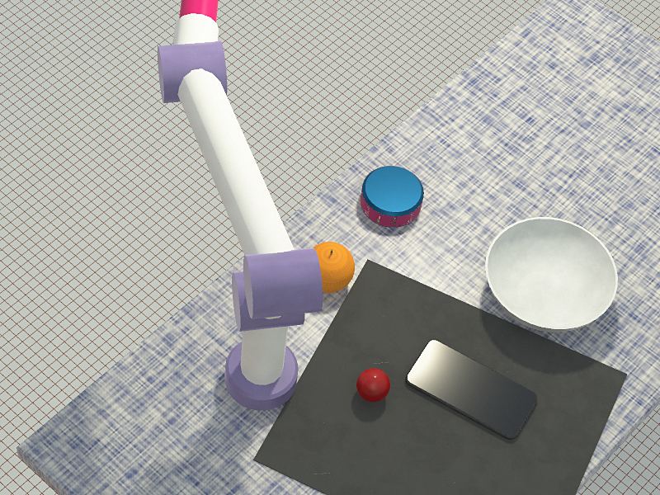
pixel (x=47, y=91) depth beyond pixel (x=326, y=265): 1.02m
the bowl @ (x=551, y=274) distance to camera: 2.18m
camera-to-can @ (x=392, y=196) distance: 2.19m
